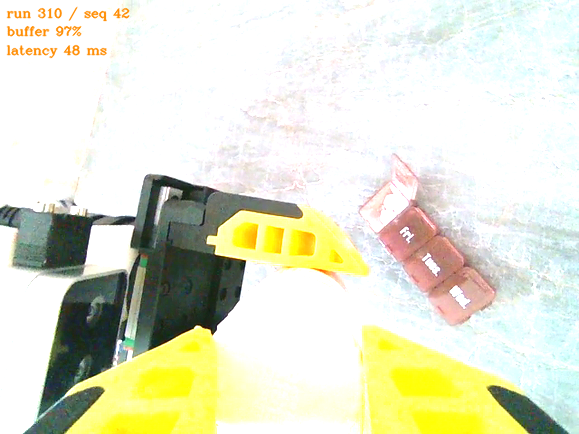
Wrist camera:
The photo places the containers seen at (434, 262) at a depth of 25.7 cm.
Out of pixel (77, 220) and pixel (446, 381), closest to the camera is pixel (446, 381).
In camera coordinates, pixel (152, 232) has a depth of 15.7 cm.
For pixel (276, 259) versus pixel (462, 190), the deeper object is pixel (462, 190).
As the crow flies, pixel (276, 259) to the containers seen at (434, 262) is 15.9 cm.
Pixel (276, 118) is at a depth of 37.3 cm.
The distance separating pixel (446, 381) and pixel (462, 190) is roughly 23.1 cm.
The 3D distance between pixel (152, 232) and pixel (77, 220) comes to 4.8 cm.
